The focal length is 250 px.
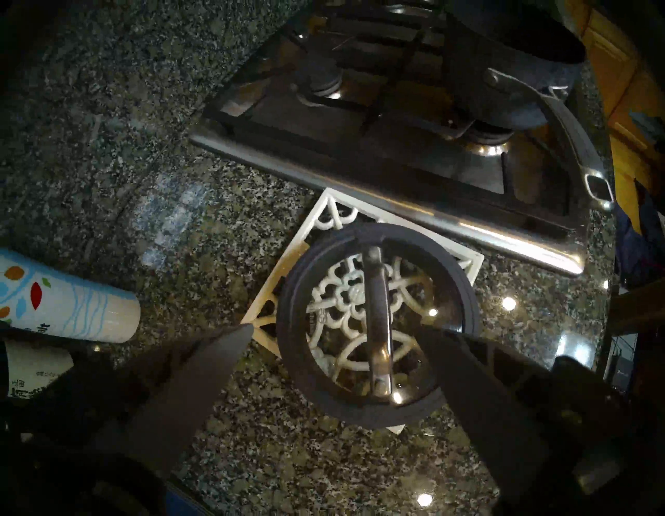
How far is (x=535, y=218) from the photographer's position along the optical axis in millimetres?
210

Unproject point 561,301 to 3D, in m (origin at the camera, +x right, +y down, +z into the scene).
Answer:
(0.225, 0.041, 0.214)

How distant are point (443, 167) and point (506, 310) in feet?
0.53

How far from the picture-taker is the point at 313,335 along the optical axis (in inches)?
8.82

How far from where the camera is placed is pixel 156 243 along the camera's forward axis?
308 mm

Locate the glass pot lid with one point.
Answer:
(463, 285)

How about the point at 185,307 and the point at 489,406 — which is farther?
the point at 185,307

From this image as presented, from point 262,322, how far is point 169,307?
0.424ft

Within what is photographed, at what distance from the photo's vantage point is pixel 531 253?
227 mm

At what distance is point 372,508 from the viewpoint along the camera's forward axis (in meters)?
0.19

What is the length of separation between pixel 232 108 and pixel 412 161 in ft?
0.86

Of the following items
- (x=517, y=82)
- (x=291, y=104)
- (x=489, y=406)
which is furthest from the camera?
(x=291, y=104)

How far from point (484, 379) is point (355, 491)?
0.21m

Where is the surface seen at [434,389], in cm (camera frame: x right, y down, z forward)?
(7.0, 8.8, 16.1)

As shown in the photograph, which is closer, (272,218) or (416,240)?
(416,240)

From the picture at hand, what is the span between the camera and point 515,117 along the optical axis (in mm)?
213

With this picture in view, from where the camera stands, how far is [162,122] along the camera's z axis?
0.34m

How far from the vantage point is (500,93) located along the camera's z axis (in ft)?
0.64
